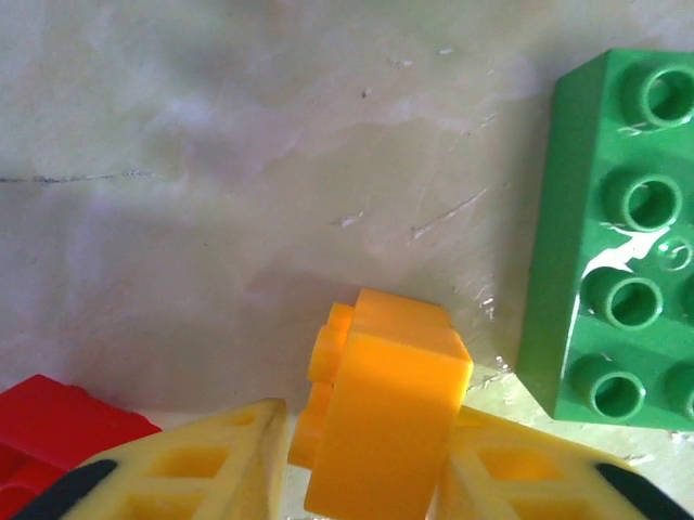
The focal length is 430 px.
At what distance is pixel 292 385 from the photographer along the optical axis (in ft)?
0.321

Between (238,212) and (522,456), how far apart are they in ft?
0.233

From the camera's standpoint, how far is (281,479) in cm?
9.0

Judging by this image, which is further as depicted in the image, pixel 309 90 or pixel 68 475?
pixel 309 90

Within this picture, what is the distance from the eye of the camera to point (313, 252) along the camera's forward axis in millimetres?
93

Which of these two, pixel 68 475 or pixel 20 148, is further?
pixel 20 148

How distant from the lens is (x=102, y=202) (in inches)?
3.66

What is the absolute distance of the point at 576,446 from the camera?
6.8cm

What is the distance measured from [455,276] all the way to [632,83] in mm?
46

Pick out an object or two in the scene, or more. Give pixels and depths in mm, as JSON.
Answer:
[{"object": "red brick", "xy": [49, 417], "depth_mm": 87}, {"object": "single orange-yellow brick", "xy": [390, 395], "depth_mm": 69}, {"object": "large green brick", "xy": [618, 237], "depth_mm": 71}]

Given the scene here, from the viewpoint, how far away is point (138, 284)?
0.096 m

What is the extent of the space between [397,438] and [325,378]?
0.017 meters

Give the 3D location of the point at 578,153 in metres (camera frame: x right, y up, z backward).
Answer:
(0.041, 0.019, -0.075)

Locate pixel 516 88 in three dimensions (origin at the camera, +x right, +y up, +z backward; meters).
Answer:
(0.034, 0.035, -0.085)

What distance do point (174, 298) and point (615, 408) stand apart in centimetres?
9.0

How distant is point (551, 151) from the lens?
8.5 centimetres

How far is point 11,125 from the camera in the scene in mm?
91
